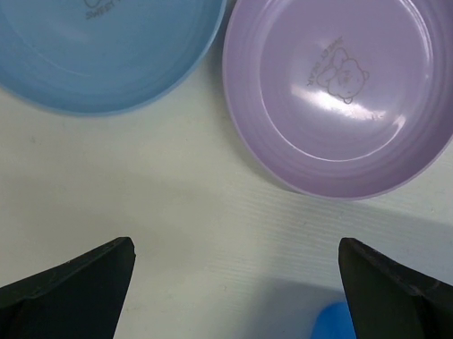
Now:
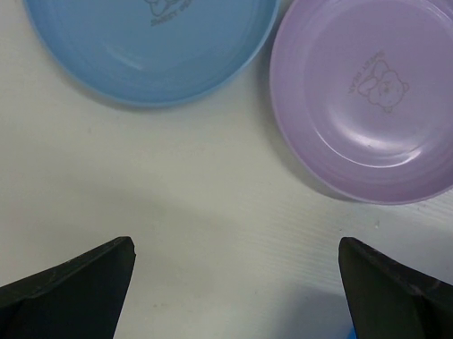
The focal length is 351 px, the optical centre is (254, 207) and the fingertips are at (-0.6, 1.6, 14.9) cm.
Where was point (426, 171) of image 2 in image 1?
[387, 161]
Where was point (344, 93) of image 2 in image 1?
[302, 85]
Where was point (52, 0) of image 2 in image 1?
out of view
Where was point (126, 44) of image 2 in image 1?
[61, 42]
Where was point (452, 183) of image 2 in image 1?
[413, 174]
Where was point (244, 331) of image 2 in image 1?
[216, 323]
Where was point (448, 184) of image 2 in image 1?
[410, 175]
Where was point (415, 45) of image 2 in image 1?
[375, 29]
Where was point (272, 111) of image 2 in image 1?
[227, 109]
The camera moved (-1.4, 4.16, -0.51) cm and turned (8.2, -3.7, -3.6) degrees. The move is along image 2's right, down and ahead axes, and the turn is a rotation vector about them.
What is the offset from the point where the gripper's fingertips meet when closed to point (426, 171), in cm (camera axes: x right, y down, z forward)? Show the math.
In image 1: (387, 161)
Lens distortion: small
Without the rotation = (387, 161) rotated by (-8.2, 3.7, 3.6) degrees = (414, 220)
Parallax in y = 220 − 171 = 49 px
Pixels from centre = 220 − 207 = 13 px
Depth = (focal length × move down − pixels from centre × move ahead) ÷ parallax = (351 × 4.16 − 13 × (-0.51)) ÷ 49 = (1460.16 − (-6.63)) ÷ 49 = 1466.79 ÷ 49 = 29.9 cm
Right of the camera = (x − centre x) × depth ÷ focal length = (426 − 254) × 29.9 ÷ 351 = 14.7 cm
Down from the camera = (y − centre y) × depth ÷ focal length = (171 − 207) × 29.9 ÷ 351 = -3.1 cm
From the fingertips = (right, down, depth) − fingertips = (14.7, -3.1, 29.9) − (-0.6, 1.6, 14.9) = (15.3, -4.7, 15.0) cm
Is that point where the fingertips would close? no
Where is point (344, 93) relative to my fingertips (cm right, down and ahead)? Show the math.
In image 1: (302, 85)
Lens distortion: small
Without the rotation = (302, 85) rotated by (-8.2, 3.7, 3.6) degrees = (329, 142)
Parallax in y = 142 − 93 = 49 px
Pixels from centre = 142 − 207 = -65 px
Depth = (focal length × move down − pixels from centre × move ahead) ÷ parallax = (351 × 4.16 − (-65) × (-0.51)) ÷ 49 = (1460.16 − 33.15) ÷ 49 = 1427.01 ÷ 49 = 29.1 cm
Right of the camera = (x − centre x) × depth ÷ focal length = (344 − 254) × 29.1 ÷ 351 = 7.5 cm
Down from the camera = (y − centre y) × depth ÷ focal length = (93 − 207) × 29.1 ÷ 351 = -9.5 cm
From the fingertips = (right, down, depth) − fingertips = (7.5, -9.5, 29.1) − (-0.6, 1.6, 14.9) = (8.1, -11.1, 14.2) cm
Is that point where the fingertips would close? no
